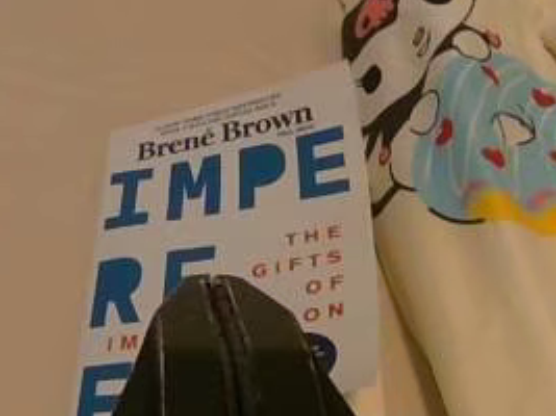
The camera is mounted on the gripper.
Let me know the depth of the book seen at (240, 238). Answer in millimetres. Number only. 413
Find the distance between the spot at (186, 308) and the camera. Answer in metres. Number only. 0.095
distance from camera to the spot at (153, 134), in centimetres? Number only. 47.9
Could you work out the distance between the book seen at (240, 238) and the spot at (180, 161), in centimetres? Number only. 6.9
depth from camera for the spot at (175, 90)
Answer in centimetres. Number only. 53.2
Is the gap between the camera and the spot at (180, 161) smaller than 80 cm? Yes
